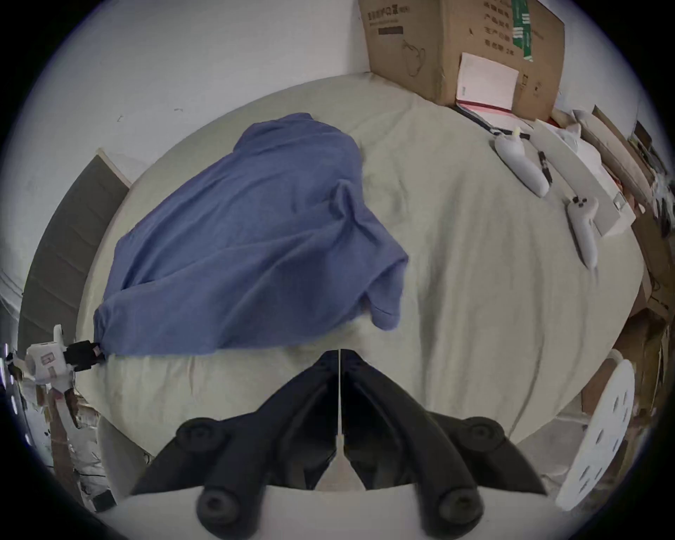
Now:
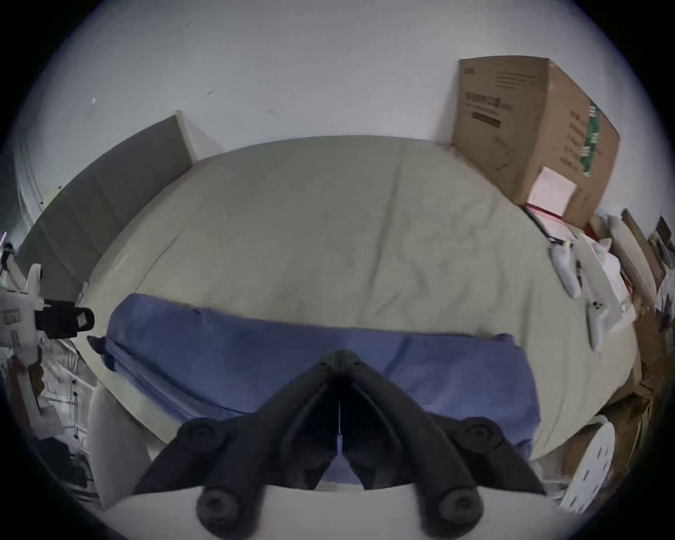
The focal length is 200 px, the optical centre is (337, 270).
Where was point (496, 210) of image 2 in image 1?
[411, 111]
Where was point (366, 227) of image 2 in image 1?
[232, 189]
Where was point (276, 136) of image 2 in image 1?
[190, 129]
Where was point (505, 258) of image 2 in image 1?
[412, 162]
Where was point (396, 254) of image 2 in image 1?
[251, 206]
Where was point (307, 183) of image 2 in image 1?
[198, 167]
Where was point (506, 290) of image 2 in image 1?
[409, 202]
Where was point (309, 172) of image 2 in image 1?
[204, 154]
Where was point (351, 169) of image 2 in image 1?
[241, 134]
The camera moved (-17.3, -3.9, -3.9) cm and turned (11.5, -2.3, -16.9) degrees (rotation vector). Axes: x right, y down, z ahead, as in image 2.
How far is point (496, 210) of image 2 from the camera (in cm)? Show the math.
Same point in image 1: (411, 111)
Lens distortion: too large to triangulate
Depth ≈ 38.9 cm
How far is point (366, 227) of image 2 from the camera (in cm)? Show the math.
Same point in image 1: (232, 189)
Lens distortion: too large to triangulate
Depth ≈ 34.7 cm
